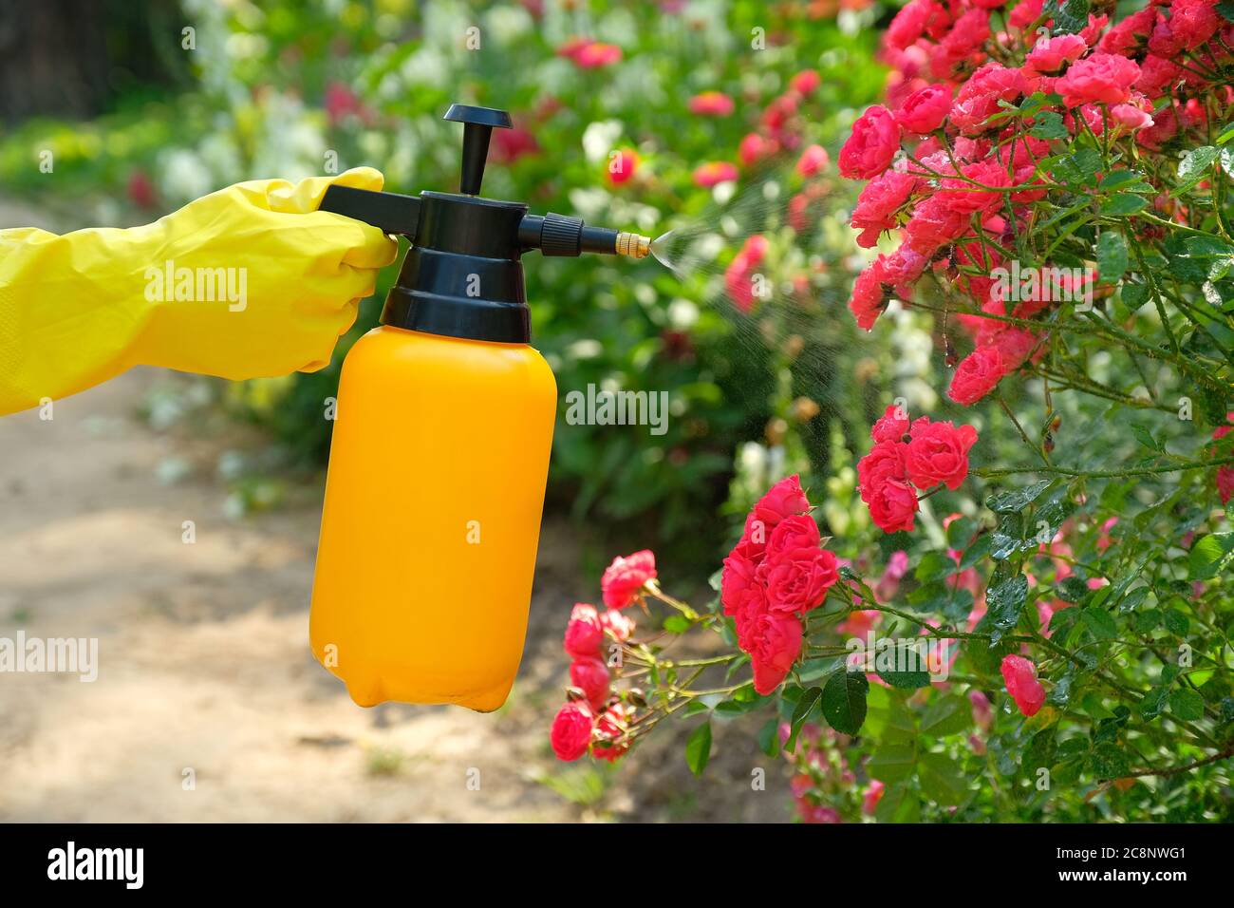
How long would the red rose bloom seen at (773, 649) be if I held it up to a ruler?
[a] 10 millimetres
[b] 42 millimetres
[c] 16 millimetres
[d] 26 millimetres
[b] 42 millimetres

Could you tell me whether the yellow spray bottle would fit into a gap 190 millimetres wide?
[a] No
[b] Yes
[b] Yes

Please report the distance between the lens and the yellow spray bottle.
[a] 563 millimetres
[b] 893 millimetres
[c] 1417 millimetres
[b] 893 millimetres

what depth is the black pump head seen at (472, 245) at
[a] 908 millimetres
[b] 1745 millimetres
[a] 908 millimetres

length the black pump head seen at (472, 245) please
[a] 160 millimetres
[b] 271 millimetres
[a] 160 millimetres

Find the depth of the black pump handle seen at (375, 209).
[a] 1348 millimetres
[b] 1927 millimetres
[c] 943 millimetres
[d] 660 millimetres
[c] 943 millimetres

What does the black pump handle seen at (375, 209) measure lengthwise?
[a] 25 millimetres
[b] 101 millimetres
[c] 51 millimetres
[c] 51 millimetres

